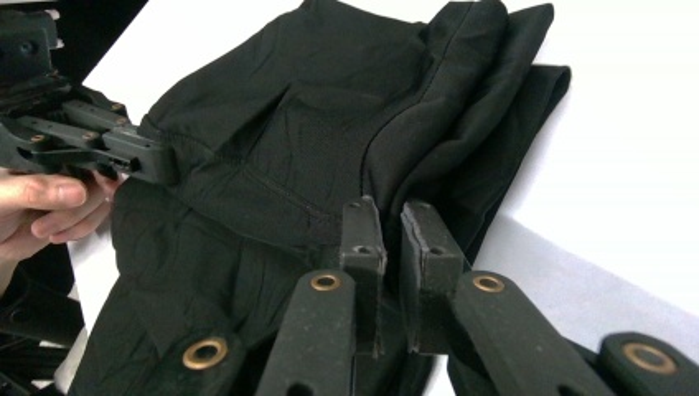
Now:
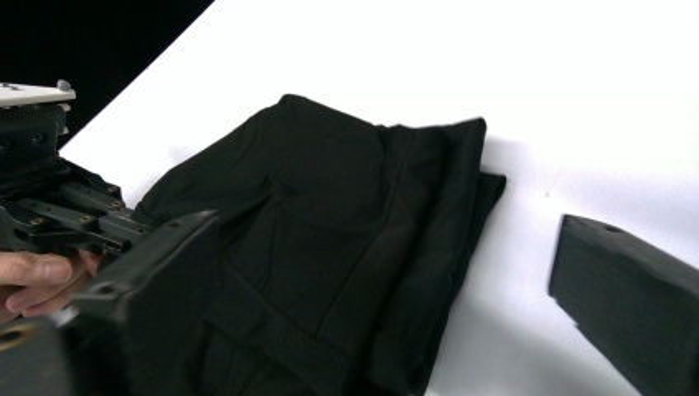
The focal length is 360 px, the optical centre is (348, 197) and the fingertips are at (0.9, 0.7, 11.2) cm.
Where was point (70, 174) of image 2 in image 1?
[70, 91]
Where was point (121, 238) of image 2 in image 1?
[128, 155]
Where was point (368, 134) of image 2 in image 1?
[406, 32]
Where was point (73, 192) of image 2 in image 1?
[75, 110]
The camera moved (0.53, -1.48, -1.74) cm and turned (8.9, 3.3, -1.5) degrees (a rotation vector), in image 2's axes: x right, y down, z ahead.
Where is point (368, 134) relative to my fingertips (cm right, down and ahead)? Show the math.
Same point in image 1: (406, 32)
Lens distortion: small
Corrected for the turn = (406, 32) rotated by (-8.9, -3.3, 1.5) degrees = (386, 98)
Disparity in y = 98 − 134 = -36 px
Pixels from centre = 98 − 197 = -99 px
Depth = (focal length × move down − pixels from centre × move ahead) / disparity = (360 × (-1.48) − (-99) × (-1.74)) / (-36) = (-532.8 − 172.26) / (-36) = -705.06 / (-36) = 19.6 cm
Right of the camera = (x − centre x) × depth / focal length = (368 − 348) × 19.6 / 360 = 1.1 cm
Down from the camera = (y − centre y) × depth / focal length = (134 − 197) × 19.6 / 360 = -3.4 cm
Offset = (right, down, depth) − fingertips = (1.1, -3.4, 19.6) − (0.9, 0.7, 11.2) = (0.2, -4.1, 8.4) cm
Would closing now pinch that exact spot? no
